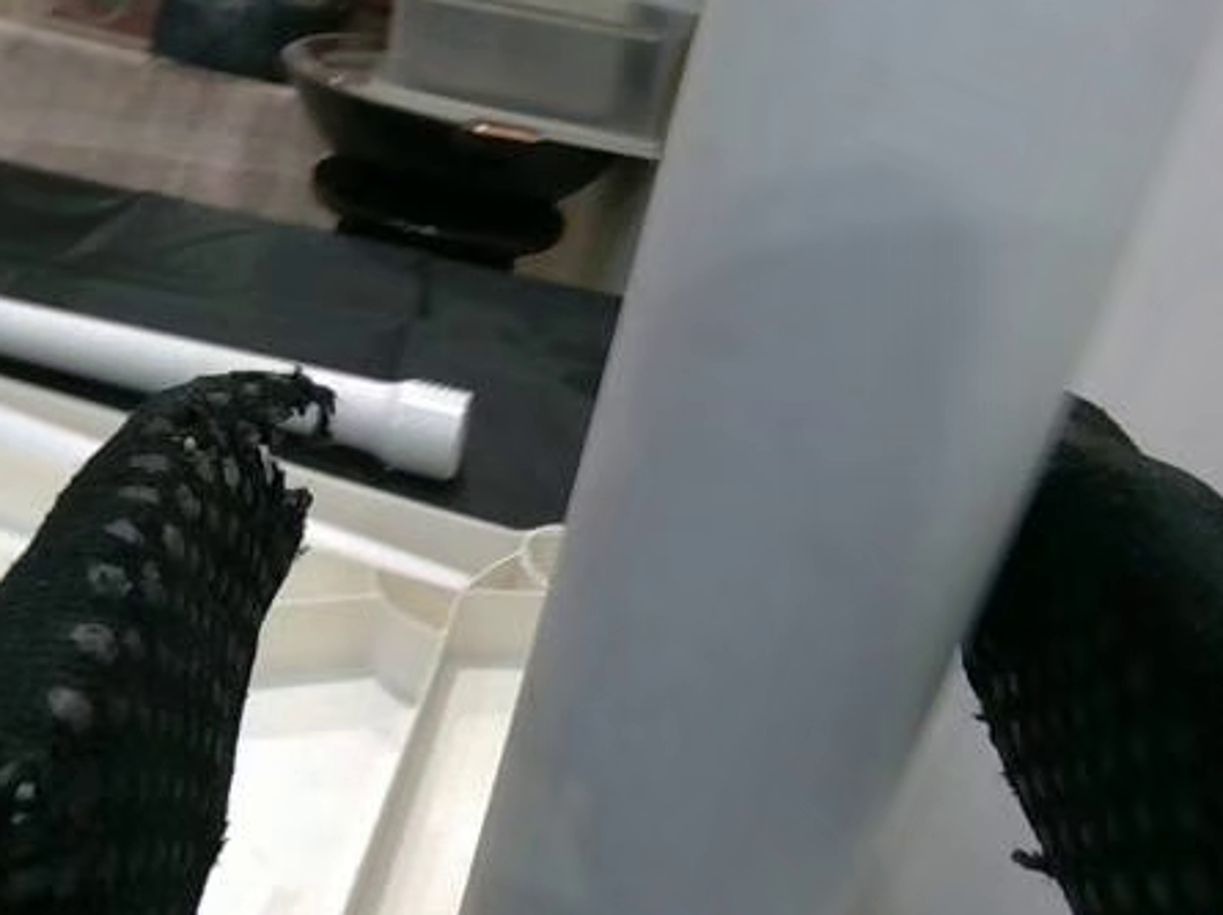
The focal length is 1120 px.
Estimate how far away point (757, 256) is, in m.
0.07
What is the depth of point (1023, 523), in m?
0.08
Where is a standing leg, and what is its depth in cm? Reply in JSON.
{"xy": [853, 333], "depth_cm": 6.5}
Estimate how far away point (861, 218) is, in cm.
6.3
